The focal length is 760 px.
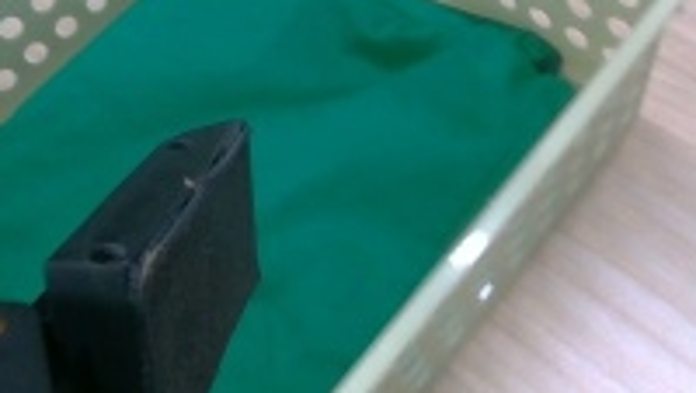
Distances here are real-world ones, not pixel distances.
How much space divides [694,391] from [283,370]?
0.118 meters

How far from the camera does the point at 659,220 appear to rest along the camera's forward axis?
0.239 meters

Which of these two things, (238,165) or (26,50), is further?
(26,50)

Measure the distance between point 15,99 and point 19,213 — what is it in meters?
0.060

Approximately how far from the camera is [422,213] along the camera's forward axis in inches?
8.89

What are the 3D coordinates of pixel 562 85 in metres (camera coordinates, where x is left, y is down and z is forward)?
(-0.069, -0.036, 0.237)

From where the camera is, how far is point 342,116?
24.6cm

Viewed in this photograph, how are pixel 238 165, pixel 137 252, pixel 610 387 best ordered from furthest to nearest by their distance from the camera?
pixel 610 387 > pixel 238 165 > pixel 137 252

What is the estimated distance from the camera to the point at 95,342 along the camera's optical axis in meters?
0.071

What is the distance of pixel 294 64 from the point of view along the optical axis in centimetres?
26.9

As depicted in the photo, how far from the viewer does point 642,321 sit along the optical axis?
8.96 inches

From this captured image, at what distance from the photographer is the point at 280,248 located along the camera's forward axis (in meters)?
0.230

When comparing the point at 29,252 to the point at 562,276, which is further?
the point at 29,252

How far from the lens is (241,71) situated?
0.271 metres

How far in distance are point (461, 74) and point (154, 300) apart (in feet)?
0.609

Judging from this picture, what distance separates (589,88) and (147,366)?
0.429 feet

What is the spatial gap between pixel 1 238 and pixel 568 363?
0.188m

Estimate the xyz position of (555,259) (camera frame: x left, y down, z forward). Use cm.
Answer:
(-6.7, 2.0, 24.2)

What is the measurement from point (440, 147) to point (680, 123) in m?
0.091

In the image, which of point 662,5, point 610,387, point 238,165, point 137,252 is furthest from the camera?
point 610,387

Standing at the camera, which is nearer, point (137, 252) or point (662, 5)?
point (137, 252)

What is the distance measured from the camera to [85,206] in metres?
0.267

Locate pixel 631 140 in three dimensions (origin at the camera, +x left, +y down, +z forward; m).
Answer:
(-0.098, -0.019, 0.252)
